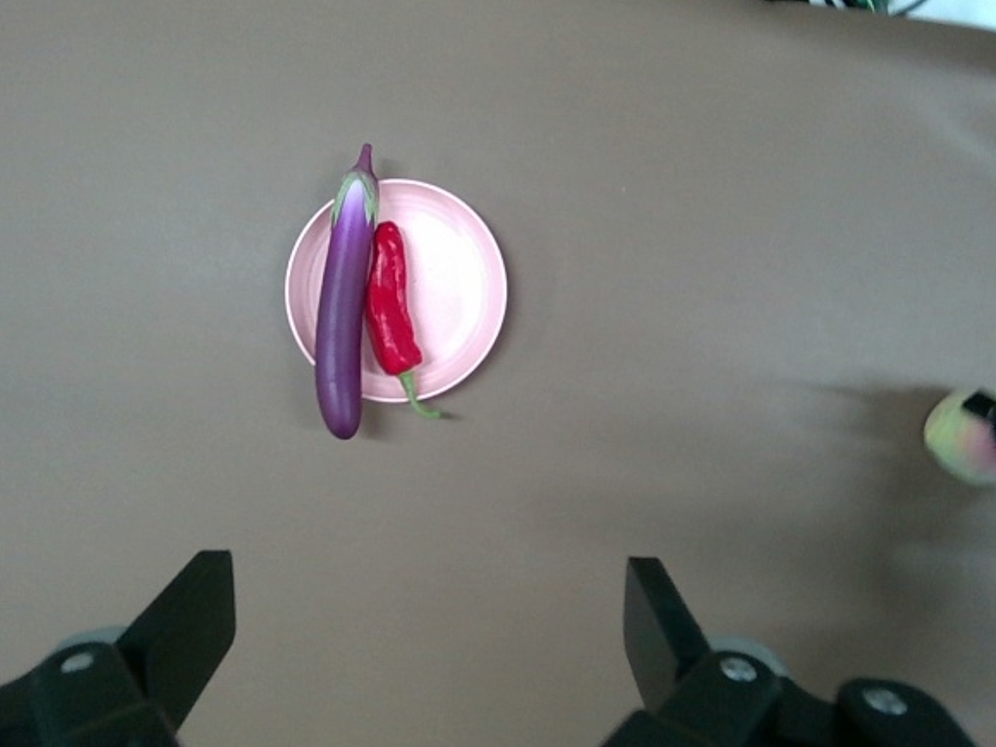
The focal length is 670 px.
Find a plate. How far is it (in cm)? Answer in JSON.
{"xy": [457, 289], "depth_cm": 60.9}
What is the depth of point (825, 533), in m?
0.60
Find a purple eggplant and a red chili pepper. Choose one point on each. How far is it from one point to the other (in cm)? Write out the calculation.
Purple eggplant: at (354, 215), depth: about 55.3 cm
Red chili pepper: at (385, 306), depth: about 57.6 cm
Gap in the image plane: about 7.8 cm
Depth gap = 57.6 - 55.3 = 2.3 cm
Straight-line distance = sqrt(gap in the image plane^2 + depth gap^2) = sqrt(7.8^2 + 2.3^2) = 8.1 cm
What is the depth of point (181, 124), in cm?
62.3
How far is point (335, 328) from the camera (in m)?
0.55
